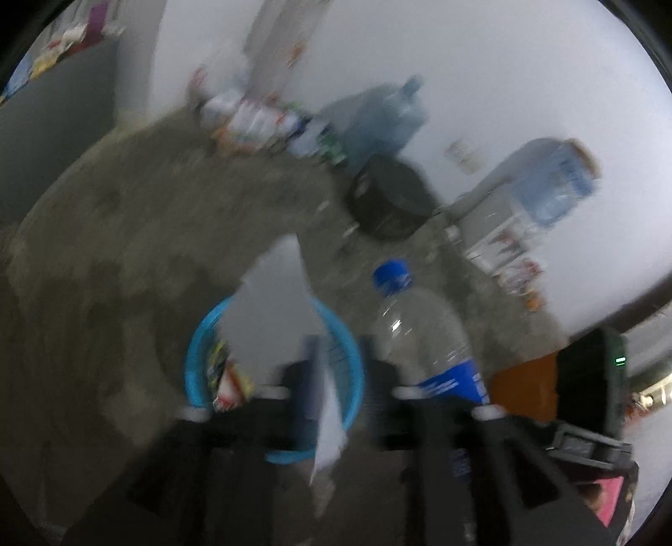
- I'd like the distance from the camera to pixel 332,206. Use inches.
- 35.1in
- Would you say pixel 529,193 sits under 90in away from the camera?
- yes
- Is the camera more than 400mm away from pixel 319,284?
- yes
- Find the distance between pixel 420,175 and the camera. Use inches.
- 35.4in
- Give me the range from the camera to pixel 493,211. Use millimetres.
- 1056mm
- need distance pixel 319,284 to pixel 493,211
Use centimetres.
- 94.7cm
